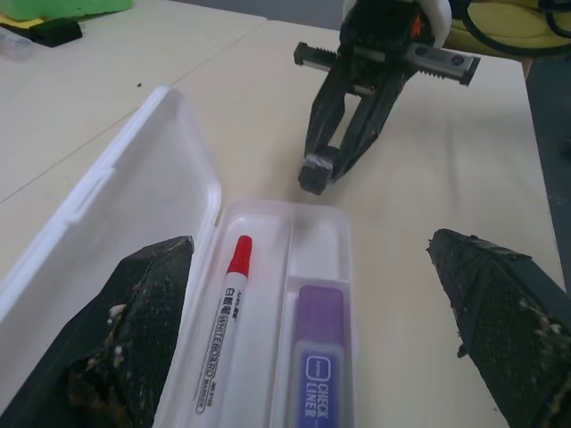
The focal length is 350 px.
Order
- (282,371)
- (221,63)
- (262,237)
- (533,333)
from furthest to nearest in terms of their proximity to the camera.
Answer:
(221,63) > (262,237) > (282,371) > (533,333)

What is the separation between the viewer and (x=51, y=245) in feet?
0.371

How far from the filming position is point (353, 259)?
0.235m

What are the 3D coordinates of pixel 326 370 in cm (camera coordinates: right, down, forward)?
(1.9, 7.4, 16.9)

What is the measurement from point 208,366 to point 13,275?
96mm

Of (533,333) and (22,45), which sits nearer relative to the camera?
(533,333)

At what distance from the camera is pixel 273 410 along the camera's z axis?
164 millimetres

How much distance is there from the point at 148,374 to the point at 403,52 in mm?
182

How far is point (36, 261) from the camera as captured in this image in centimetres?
10.8

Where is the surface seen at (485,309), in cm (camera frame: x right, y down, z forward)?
(4.3, 2.0, 7.5)

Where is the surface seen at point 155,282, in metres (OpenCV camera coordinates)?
(-0.027, 0.014, 0.073)

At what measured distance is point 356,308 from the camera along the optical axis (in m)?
0.211

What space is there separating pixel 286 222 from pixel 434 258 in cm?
15.7

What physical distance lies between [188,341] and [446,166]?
0.849ft

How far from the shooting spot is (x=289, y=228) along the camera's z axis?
0.818 feet

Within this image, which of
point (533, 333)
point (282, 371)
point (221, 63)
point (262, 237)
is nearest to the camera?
point (533, 333)

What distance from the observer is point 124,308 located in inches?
2.49

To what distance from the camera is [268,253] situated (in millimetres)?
234

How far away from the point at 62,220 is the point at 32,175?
231mm

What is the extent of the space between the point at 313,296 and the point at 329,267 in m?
0.033

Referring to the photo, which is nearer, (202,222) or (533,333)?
(533,333)

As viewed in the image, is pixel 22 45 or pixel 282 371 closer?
pixel 282 371

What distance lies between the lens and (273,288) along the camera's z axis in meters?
0.216
